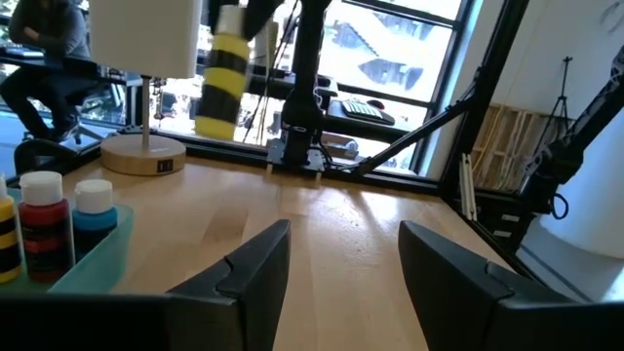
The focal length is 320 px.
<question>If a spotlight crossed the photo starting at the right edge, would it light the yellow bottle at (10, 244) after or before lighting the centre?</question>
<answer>After.</answer>
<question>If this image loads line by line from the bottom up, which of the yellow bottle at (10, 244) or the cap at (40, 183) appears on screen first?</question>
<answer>The yellow bottle.</answer>
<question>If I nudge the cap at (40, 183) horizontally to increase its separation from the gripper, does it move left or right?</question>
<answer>Left.</answer>
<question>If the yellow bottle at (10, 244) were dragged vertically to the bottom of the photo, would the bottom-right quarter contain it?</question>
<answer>No.</answer>
